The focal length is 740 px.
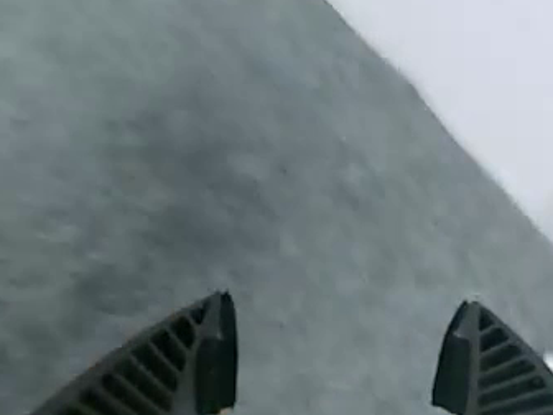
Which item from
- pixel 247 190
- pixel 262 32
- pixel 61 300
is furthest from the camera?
pixel 262 32

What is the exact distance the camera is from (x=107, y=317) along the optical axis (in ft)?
1.066

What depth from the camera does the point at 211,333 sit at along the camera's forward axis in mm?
122

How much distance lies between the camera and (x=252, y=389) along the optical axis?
32.7 centimetres

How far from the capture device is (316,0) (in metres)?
0.446

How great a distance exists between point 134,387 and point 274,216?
26.6 cm

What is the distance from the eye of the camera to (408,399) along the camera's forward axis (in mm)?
345

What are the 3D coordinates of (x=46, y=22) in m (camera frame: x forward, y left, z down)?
(0.390, 0.120, -0.097)

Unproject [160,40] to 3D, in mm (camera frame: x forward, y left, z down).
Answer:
(403, 63, -91)

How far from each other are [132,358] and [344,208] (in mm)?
280

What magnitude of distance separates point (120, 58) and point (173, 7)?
0.049 m

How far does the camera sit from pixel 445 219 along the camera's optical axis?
0.397 metres

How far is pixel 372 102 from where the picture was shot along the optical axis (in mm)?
420

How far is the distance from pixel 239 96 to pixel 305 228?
0.082 meters

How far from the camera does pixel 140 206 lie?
0.352 metres

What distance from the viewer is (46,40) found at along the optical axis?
384 mm

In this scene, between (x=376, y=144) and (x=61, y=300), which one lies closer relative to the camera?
(x=61, y=300)

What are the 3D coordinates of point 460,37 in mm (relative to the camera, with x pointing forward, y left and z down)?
(399, -100, -92)

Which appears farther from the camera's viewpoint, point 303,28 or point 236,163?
point 303,28

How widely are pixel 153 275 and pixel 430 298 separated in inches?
5.43

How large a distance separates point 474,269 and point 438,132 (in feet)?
0.275

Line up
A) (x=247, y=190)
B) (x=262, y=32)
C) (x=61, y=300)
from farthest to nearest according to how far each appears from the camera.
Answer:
(x=262, y=32) > (x=247, y=190) > (x=61, y=300)
